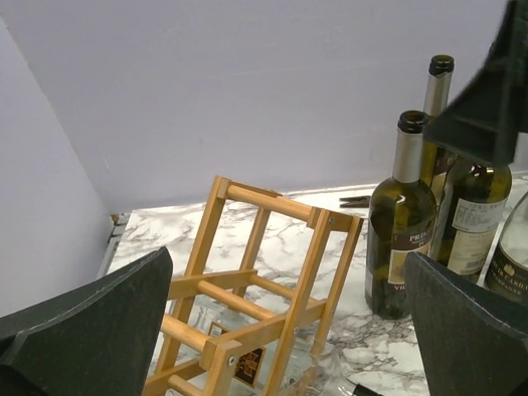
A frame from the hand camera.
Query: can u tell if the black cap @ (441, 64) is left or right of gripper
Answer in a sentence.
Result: Aligning the TCP with the black cap @ (441, 64) requires a shift to the right.
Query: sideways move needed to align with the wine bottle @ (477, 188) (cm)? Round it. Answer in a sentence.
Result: Taken left-right from the claw, the wine bottle @ (477, 188) is located 20 centimetres right.
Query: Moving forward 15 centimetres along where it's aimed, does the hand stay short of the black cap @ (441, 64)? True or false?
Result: True
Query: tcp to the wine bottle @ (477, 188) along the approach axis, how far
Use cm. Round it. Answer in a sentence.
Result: Projected onto the approach axis, the distance from the fingertips to the wine bottle @ (477, 188) comes to 22 centimetres.
